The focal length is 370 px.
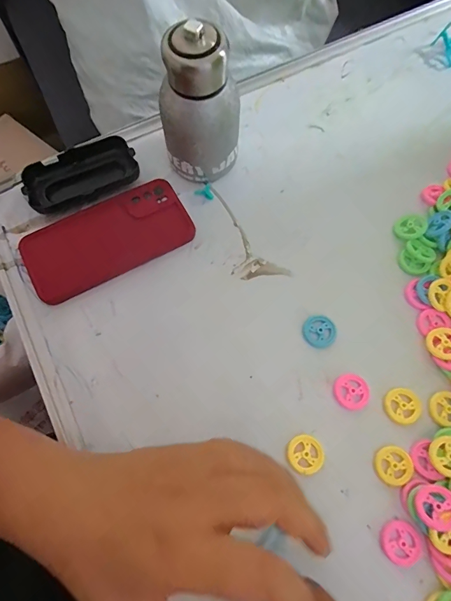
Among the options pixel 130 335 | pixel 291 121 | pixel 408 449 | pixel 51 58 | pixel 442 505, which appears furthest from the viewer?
pixel 51 58

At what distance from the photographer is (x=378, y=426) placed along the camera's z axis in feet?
1.036

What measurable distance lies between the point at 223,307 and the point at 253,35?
448mm

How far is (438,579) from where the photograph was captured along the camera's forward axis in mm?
277

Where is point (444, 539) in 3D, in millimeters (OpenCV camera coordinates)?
(160, 175, 273)

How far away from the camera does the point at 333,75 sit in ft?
1.471

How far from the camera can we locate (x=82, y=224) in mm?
371

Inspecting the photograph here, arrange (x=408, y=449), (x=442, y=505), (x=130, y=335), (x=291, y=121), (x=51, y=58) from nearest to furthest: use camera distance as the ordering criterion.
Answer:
(x=442, y=505), (x=408, y=449), (x=130, y=335), (x=291, y=121), (x=51, y=58)

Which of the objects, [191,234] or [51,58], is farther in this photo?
[51,58]

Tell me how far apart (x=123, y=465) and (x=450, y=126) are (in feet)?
1.576

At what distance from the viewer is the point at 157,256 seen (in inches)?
14.65

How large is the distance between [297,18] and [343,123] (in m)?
0.323

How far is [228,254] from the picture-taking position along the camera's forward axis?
14.51 inches

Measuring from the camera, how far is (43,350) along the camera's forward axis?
1.115 feet

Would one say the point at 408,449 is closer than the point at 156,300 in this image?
Yes

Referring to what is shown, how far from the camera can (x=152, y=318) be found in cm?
35.5

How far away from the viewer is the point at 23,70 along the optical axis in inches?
37.44

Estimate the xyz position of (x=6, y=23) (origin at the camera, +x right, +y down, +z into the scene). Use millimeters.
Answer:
(-497, -629, 846)

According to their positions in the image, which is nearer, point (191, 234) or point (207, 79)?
point (207, 79)

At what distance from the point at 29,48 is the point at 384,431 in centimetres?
111.8

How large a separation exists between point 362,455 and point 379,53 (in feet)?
1.541

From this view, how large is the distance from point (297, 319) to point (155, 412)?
0.505 feet

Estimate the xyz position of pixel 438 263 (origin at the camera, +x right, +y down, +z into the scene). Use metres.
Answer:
(0.205, -0.036, 0.359)
